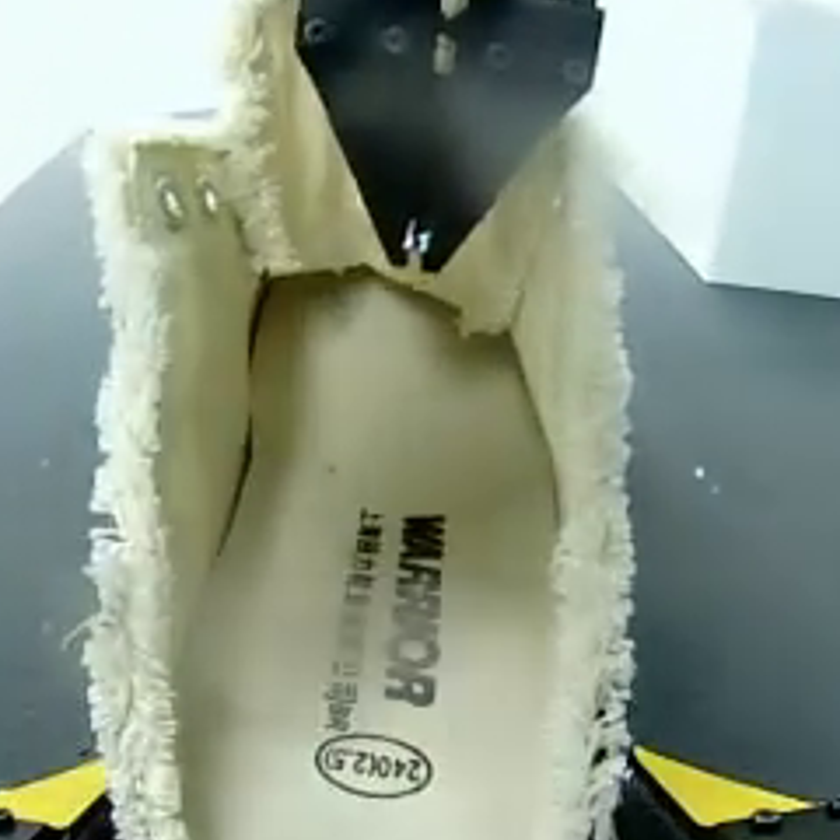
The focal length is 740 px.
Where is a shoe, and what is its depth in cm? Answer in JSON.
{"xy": [365, 558], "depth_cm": 12.4}
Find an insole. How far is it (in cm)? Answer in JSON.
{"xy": [365, 656], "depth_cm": 11.3}
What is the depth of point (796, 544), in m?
0.18
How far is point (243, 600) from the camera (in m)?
0.12
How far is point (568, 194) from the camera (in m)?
0.11
